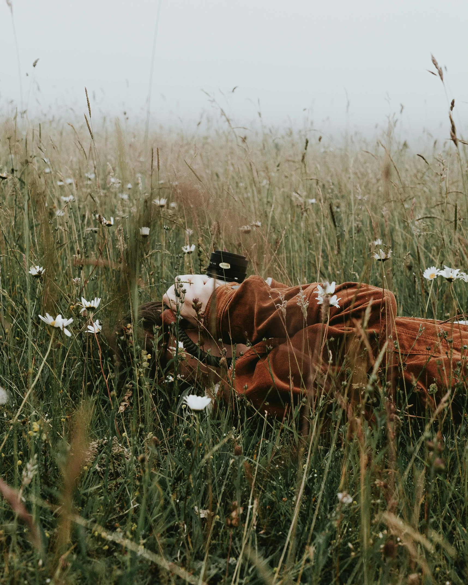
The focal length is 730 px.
true width of the black camera lens	8 cm
